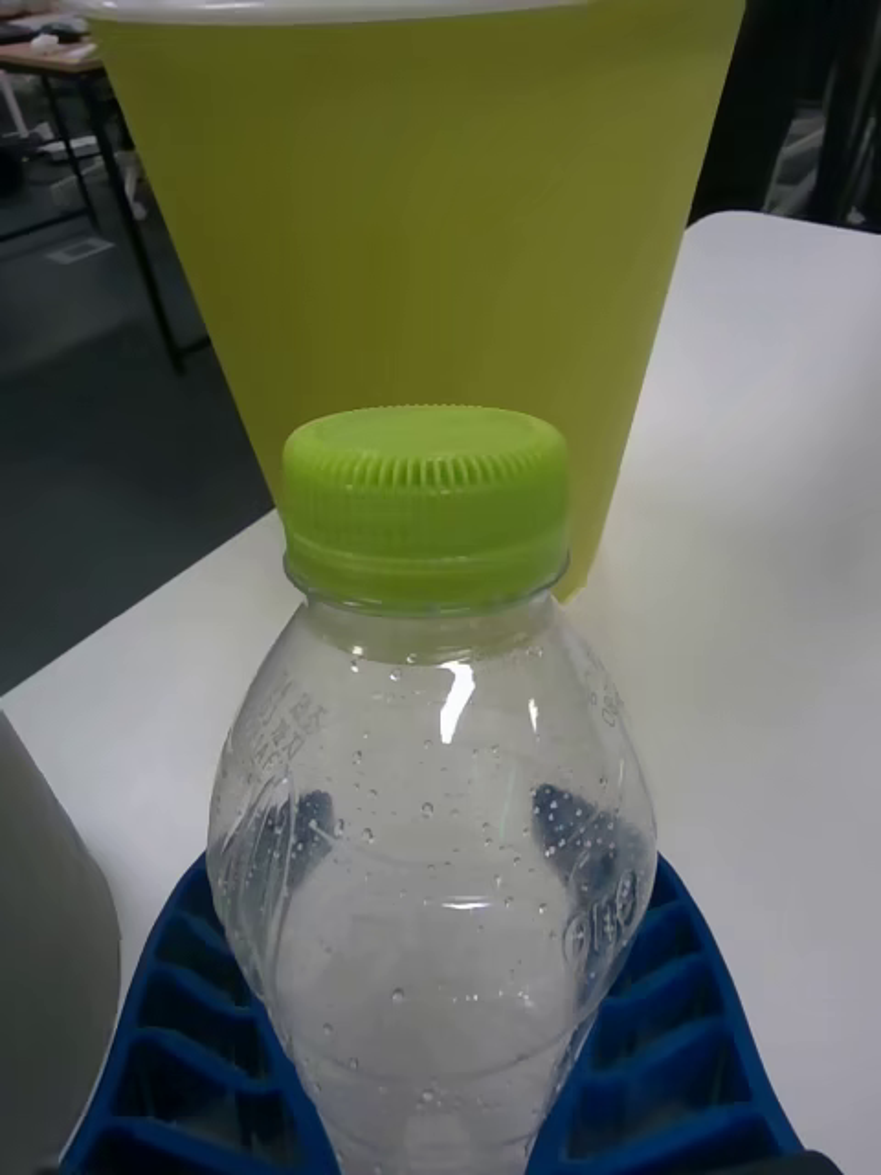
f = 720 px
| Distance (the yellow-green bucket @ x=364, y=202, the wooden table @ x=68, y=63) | 178.9 centimetres |
